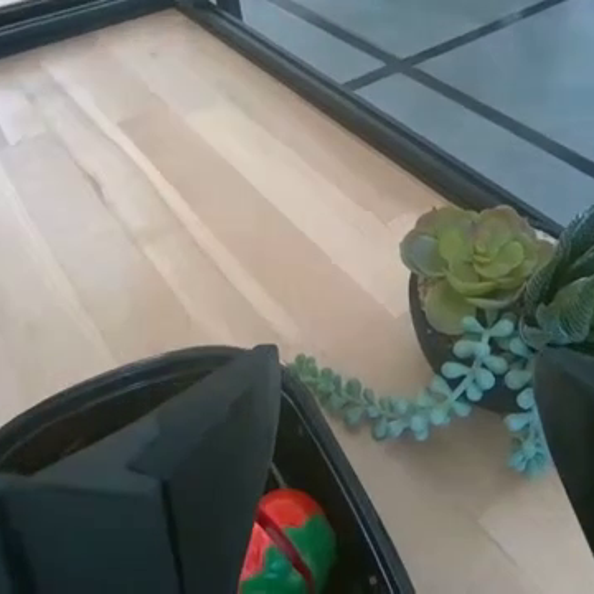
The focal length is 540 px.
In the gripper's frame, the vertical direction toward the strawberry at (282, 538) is down.
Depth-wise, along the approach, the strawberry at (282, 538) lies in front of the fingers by 5.8 cm.
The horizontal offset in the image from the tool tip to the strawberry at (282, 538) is 3.8 cm left.
